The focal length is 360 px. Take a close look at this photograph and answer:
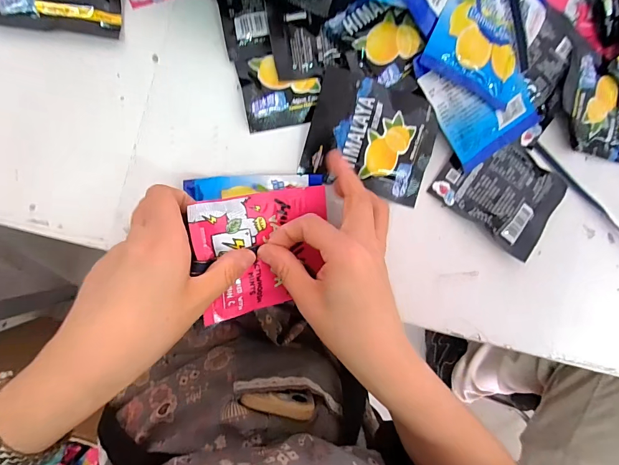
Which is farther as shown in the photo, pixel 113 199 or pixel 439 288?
pixel 439 288

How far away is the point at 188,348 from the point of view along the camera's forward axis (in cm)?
42.3

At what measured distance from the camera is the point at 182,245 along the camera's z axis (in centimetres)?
22.3

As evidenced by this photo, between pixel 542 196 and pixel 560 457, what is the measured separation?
52.1cm

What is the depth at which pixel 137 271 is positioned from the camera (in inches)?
7.89

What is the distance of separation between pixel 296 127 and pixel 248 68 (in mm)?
59

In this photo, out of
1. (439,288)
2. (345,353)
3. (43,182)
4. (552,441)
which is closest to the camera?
(345,353)

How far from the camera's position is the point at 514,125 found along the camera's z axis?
0.324 meters

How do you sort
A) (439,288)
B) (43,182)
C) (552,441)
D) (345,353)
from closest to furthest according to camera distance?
1. (345,353)
2. (43,182)
3. (439,288)
4. (552,441)

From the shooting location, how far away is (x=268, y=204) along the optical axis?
271 millimetres

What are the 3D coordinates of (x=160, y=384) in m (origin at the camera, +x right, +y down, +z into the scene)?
(-0.167, 0.171, 0.402)

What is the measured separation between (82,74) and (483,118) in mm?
323

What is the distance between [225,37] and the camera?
285mm

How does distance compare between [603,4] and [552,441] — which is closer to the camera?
[603,4]

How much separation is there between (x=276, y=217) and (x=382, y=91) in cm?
13.3

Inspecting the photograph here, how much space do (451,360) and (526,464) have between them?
1.257ft

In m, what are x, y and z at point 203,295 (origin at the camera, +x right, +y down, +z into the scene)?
(-0.066, 0.039, 0.225)

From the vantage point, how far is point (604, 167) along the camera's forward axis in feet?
1.143

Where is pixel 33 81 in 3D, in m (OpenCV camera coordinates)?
(-0.205, -0.111, 0.269)

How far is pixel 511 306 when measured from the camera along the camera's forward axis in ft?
1.104

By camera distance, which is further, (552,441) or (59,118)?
(552,441)

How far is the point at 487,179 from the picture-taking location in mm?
322

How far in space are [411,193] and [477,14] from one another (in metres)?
0.147
